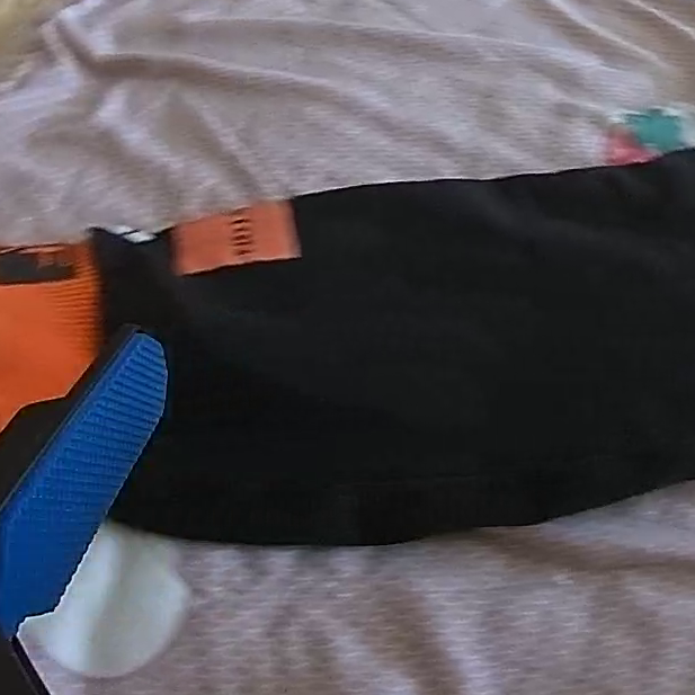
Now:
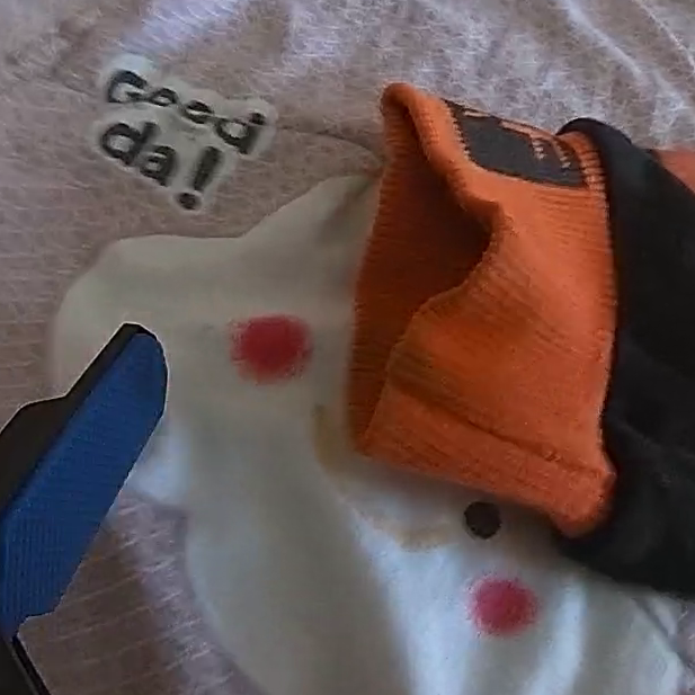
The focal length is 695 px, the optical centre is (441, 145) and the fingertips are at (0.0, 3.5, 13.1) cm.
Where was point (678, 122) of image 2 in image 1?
[207, 195]
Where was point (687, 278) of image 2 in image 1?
[147, 322]
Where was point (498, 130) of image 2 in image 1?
[18, 256]
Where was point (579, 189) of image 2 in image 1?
[73, 279]
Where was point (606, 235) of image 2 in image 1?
[92, 305]
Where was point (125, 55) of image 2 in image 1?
out of view
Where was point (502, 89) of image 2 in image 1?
[77, 213]
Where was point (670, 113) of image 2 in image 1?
[201, 190]
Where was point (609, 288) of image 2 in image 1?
[93, 340]
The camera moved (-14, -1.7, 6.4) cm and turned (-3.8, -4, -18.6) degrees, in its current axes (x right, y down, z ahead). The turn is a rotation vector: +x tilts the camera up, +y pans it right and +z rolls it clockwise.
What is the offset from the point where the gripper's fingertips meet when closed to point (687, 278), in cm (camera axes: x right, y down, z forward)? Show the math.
In image 1: (147, 322)
Lens distortion: too large to triangulate
Depth ≈ 14.1 cm
Right of the camera ≈ 5.3 cm
Down from the camera ≈ 2.9 cm
Offset = (right, down, depth) − fingertips = (5.3, 2.9, 14.1) − (0.0, 3.5, 13.1) = (5.3, -0.6, 1.0) cm
Between the fingers? no
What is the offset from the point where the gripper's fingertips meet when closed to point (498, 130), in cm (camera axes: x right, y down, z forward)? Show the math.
In image 1: (18, 256)
Lens distortion: too large to triangulate
Depth ≈ 14.3 cm
Right of the camera = (x − centre x) × depth / focal length = (498 − 441) × 14.3 / 695 = 1.2 cm
Down from the camera = (y − centre y) × depth / focal length = (130 − 145) × 14.3 / 695 = -0.3 cm
Offset = (right, down, depth) − fingertips = (1.2, -0.3, 14.3) − (0.0, 3.5, 13.1) = (1.2, -3.8, 1.2) cm
Between the fingers? no
